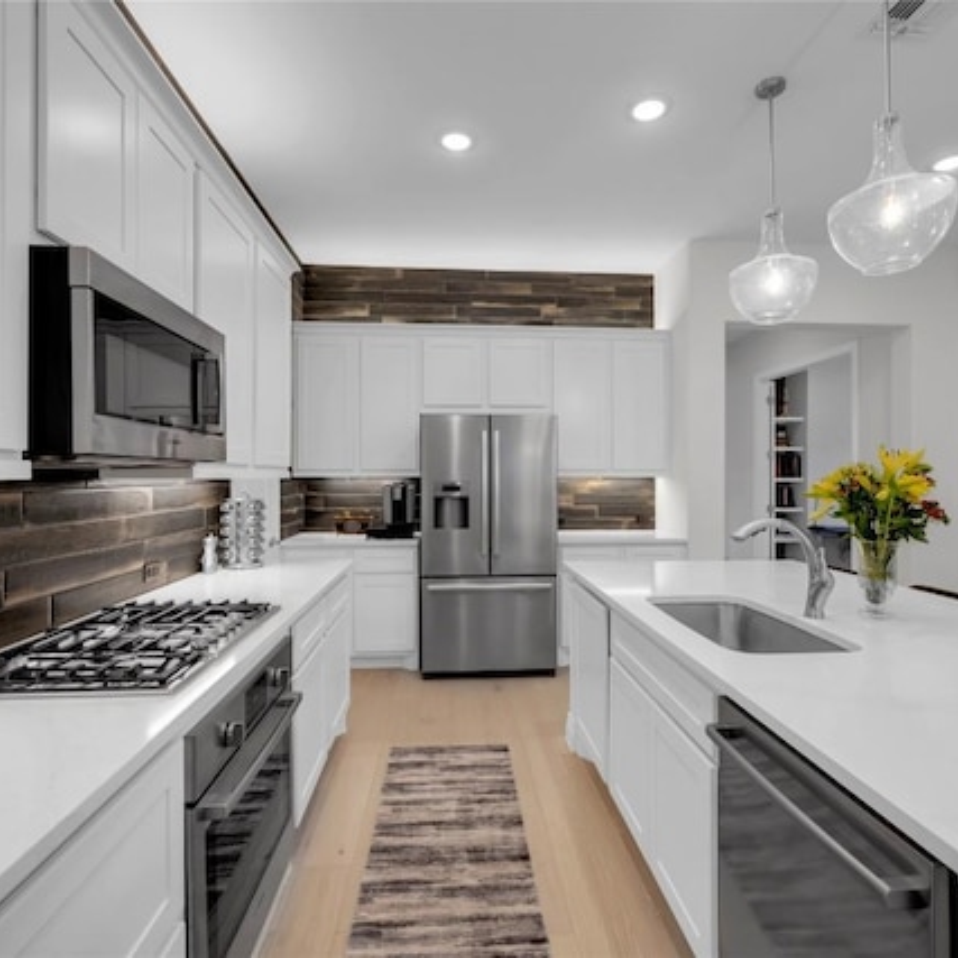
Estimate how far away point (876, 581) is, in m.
1.86
